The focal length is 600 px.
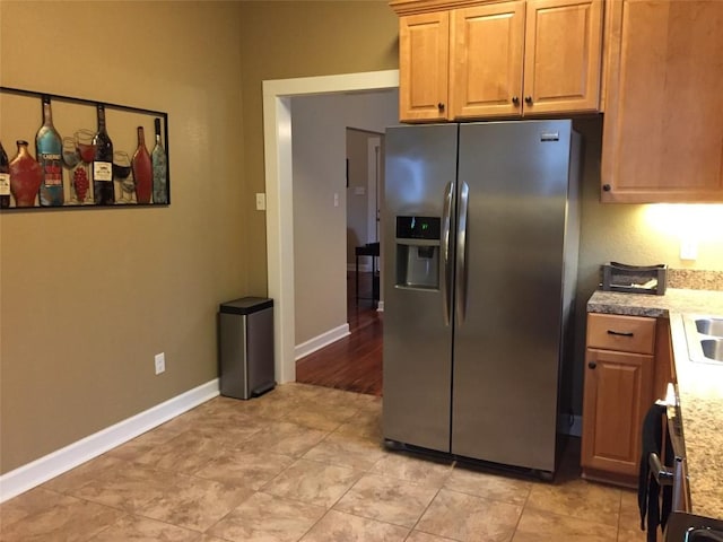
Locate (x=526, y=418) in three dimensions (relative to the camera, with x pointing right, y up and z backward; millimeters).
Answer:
(779, -694, -2830)

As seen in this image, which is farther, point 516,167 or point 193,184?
point 193,184

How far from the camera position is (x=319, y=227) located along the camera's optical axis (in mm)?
5070

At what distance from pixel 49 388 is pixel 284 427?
1.26 meters

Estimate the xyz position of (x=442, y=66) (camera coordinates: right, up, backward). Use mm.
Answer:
(401, 1018, -2984)

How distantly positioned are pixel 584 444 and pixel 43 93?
2.95 m

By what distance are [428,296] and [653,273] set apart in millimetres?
1126

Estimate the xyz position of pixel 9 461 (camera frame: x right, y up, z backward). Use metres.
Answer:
(-1.56, -0.84, -2.67)

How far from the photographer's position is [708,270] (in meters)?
2.97

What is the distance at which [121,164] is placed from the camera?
314cm

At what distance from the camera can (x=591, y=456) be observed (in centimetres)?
278

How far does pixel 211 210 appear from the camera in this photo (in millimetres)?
3840

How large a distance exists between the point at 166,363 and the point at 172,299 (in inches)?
14.8

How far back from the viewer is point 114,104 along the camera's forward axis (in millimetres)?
3098

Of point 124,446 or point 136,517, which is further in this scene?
point 124,446

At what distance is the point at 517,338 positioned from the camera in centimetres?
279

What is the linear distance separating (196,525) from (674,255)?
2.60 meters

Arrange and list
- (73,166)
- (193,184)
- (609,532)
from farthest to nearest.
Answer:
(193,184) > (73,166) > (609,532)

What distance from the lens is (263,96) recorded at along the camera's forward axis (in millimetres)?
3979

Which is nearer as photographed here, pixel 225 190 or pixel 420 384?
pixel 420 384

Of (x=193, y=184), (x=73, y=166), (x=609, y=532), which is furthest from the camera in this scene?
(x=193, y=184)

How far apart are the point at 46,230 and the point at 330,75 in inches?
75.1

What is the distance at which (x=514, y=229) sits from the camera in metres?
2.73
